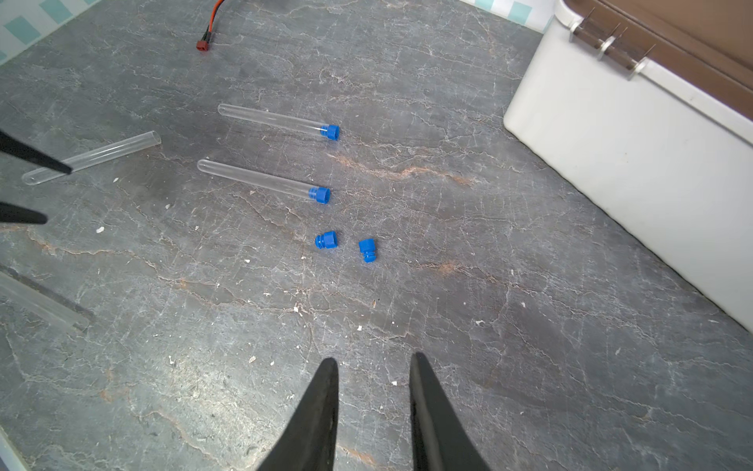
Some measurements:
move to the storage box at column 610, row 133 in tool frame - 21.4 centimetres right, 5.3 centimetres up, 18.6 centimetres forward
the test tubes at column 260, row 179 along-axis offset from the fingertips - 23.8 centimetres
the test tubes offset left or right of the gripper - 13.3 centimetres left
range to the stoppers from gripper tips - 18.4 centimetres
